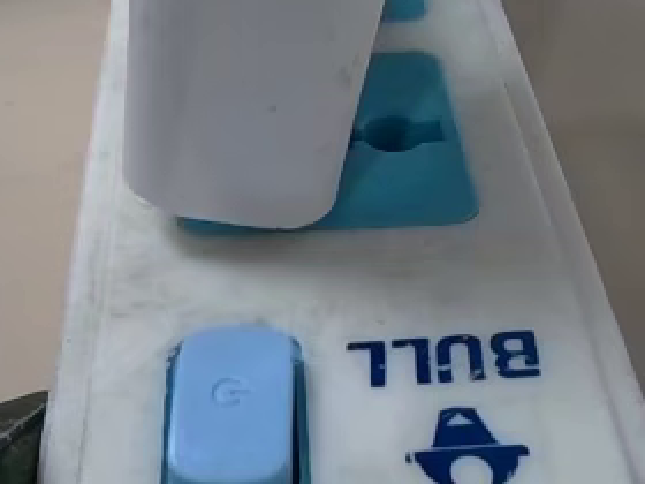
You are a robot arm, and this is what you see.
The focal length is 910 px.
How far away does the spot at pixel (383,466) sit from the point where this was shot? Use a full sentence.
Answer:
The camera is separated from the spot at pixel (383,466) by 0.077 m.
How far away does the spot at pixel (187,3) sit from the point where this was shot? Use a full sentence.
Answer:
The camera is separated from the spot at pixel (187,3) by 0.080 m.
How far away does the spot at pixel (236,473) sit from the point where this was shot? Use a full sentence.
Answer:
The camera is separated from the spot at pixel (236,473) by 0.073 m.
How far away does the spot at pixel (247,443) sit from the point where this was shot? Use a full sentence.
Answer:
The camera is separated from the spot at pixel (247,443) by 0.076 m.
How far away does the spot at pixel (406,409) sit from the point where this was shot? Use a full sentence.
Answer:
The camera is separated from the spot at pixel (406,409) by 0.081 m.
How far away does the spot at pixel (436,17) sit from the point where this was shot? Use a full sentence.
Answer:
The camera is separated from the spot at pixel (436,17) by 0.126 m.
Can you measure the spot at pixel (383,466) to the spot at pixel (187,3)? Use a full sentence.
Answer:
The distance separating the spot at pixel (383,466) and the spot at pixel (187,3) is roughly 0.043 m.
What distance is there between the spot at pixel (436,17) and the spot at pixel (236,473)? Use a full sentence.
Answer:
The spot at pixel (436,17) and the spot at pixel (236,473) sit about 0.075 m from each other.
